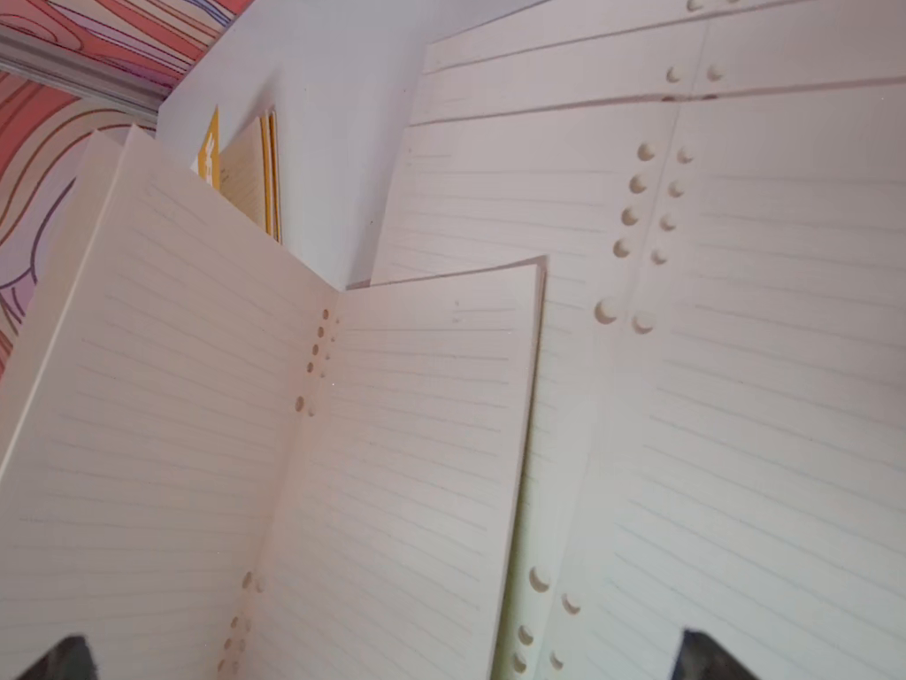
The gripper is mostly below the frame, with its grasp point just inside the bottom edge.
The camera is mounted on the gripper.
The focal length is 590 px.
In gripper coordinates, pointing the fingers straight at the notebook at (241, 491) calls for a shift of 7.8 cm to the left and 11.4 cm down.
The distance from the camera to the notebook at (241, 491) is 30.0 cm.
